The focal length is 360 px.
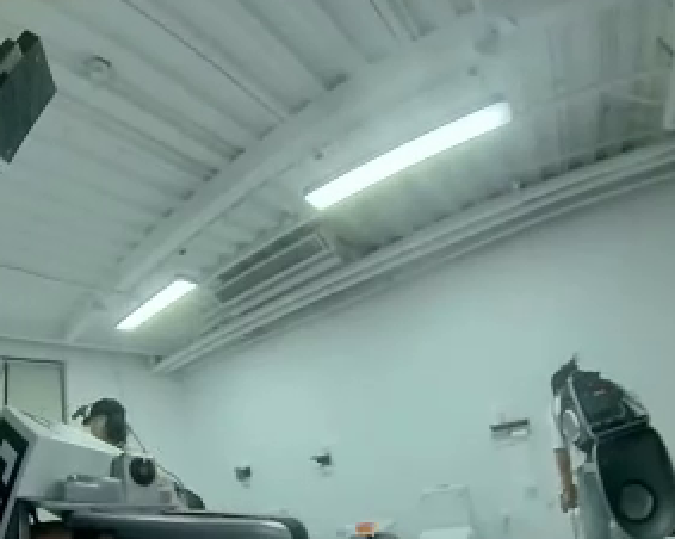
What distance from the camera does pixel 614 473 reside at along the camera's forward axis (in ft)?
3.251

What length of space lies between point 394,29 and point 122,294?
9.693 ft

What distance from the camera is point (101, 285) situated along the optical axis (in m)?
3.097

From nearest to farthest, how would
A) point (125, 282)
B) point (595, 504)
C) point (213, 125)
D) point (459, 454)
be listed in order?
point (595, 504) < point (213, 125) < point (459, 454) < point (125, 282)

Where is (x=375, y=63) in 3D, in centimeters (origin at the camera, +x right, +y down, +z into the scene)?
(17.8, -108.0, 185.3)

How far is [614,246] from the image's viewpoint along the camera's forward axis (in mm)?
2305

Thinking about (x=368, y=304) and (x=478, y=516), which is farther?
(x=368, y=304)

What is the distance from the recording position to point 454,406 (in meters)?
2.578

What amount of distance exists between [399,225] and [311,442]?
2174 mm

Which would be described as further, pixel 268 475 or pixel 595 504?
pixel 268 475

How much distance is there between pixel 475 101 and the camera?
2065mm

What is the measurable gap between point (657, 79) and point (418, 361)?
104.98 inches

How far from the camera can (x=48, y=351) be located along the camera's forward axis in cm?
351.8

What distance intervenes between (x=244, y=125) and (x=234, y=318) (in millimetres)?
2235

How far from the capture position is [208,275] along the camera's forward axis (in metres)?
3.261

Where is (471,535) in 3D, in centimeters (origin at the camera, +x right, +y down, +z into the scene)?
(85.4, 167.0, 180.1)

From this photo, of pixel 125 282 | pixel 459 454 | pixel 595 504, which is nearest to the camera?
pixel 595 504

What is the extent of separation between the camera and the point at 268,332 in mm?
3916

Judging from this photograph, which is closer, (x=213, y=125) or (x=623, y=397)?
(x=623, y=397)

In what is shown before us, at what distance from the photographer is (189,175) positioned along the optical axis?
2.349m

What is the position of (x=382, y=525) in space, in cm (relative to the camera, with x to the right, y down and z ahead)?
(32.2, 192.1, 226.7)

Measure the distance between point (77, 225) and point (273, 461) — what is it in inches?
109.52

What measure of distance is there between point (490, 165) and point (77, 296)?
3.793 m
